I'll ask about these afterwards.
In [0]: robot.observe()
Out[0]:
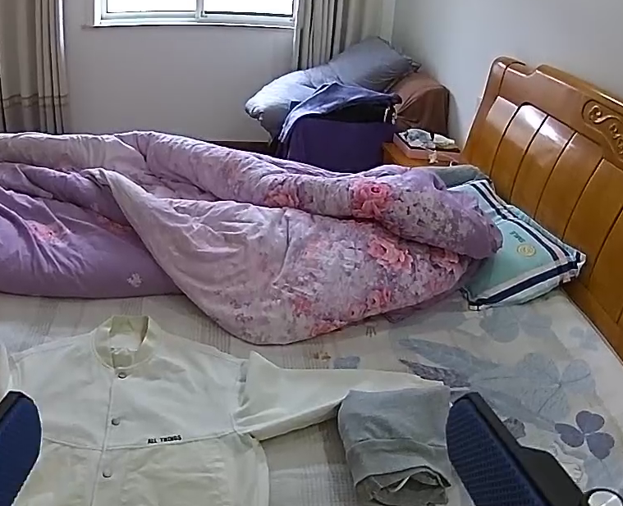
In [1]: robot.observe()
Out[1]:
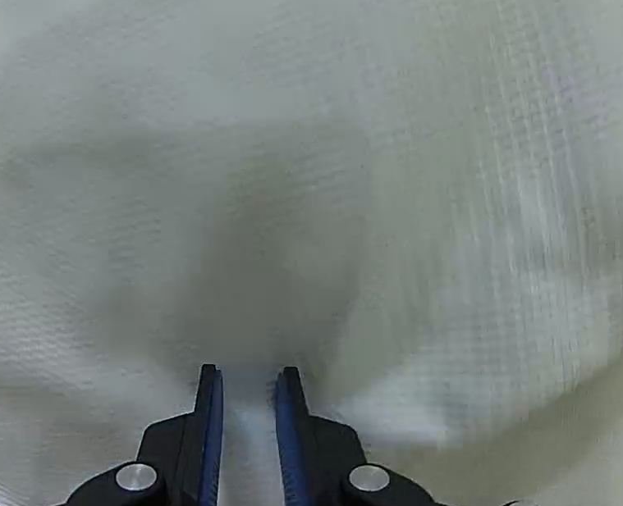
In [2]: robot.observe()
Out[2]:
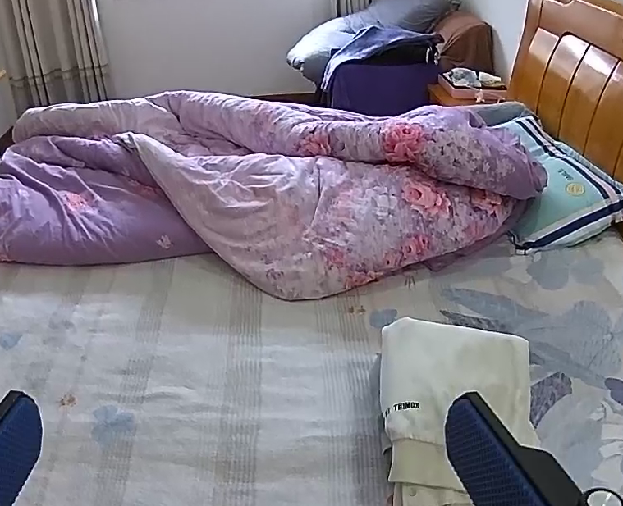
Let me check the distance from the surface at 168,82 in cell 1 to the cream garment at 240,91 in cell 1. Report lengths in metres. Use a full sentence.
In the real scene, the surface at 168,82 in cell 1 and the cream garment at 240,91 in cell 1 are separated by 0.02 metres, point to point.
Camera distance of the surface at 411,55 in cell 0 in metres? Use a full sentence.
The surface at 411,55 in cell 0 appears at a camera distance of 3.10 metres.
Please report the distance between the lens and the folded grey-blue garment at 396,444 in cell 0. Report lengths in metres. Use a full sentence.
The folded grey-blue garment at 396,444 in cell 0 lies at roughly 0.84 metres from the camera.
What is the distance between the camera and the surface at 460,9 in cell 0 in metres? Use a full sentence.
The z-distance from the camera to the surface at 460,9 in cell 0 is 2.43 metres.
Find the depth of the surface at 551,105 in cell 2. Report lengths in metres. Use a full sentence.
The camera is separated from the surface at 551,105 in cell 2 by 1.66 metres.
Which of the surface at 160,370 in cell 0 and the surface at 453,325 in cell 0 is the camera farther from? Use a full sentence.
Given the surface at 160,370 in cell 0 and the surface at 453,325 in cell 0, the farther one from the lens is the surface at 453,325 in cell 0.
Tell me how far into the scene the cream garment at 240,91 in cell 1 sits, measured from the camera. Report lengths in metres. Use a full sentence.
The cream garment at 240,91 in cell 1 has a depth from the camera of 0.14 metres.
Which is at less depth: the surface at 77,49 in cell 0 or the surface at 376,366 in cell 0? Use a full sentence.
Of the surface at 77,49 in cell 0 and the surface at 376,366 in cell 0, the lower depth value goes to the surface at 376,366 in cell 0.
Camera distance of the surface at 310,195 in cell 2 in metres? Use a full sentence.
Looking through the camera, the surface at 310,195 in cell 2 is about 1.23 metres away.
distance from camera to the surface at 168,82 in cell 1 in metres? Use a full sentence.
From where the picture was taken, the surface at 168,82 in cell 1 is about 0.14 metres away.
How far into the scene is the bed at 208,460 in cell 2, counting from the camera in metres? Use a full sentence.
From the lens, the bed at 208,460 in cell 2 is about 0.79 metres away.
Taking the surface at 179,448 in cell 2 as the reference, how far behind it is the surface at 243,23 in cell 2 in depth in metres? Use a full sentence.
Measured from the camera, the surface at 243,23 in cell 2 sits behind the surface at 179,448 in cell 2 by 2.39 metres.
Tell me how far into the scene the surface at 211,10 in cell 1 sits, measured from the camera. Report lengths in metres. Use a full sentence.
Seen from the camera, the surface at 211,10 in cell 1 lies at a depth of 0.14 metres.
